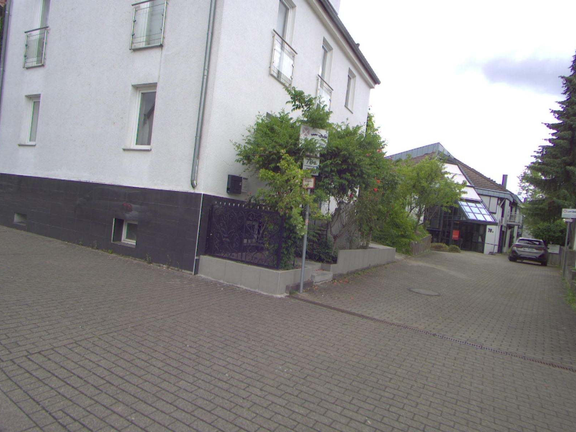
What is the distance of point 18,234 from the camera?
9746 millimetres

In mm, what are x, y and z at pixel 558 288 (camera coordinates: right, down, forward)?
(8756, 2244, 11149)

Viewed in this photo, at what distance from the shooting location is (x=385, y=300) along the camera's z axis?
22.8 feet

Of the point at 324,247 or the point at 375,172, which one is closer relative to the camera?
the point at 375,172

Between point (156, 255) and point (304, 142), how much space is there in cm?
387

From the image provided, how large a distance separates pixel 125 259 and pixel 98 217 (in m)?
1.40

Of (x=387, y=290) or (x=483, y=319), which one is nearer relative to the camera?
(x=483, y=319)

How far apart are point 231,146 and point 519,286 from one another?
32.3 ft

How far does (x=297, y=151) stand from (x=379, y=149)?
163cm

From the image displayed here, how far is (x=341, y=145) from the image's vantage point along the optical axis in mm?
6770

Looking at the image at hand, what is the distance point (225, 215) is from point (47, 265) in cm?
329

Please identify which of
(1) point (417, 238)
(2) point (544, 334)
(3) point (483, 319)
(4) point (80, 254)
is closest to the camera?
(2) point (544, 334)

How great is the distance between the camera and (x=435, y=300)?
7535mm

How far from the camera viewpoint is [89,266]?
22.1ft

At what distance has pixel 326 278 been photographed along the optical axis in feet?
25.6

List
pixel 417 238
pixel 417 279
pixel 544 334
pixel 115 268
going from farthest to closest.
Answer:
pixel 417 238
pixel 417 279
pixel 115 268
pixel 544 334

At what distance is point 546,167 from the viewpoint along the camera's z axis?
63.4 feet

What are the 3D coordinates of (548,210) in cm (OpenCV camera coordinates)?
(1465, -32, 1953)

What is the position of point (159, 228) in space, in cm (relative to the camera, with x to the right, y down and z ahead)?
(-269, 25, 755)

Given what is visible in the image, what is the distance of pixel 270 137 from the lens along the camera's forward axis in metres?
7.48

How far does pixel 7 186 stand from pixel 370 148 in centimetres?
1066

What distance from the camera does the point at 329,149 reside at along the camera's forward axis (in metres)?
6.58

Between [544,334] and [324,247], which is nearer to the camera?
[544,334]
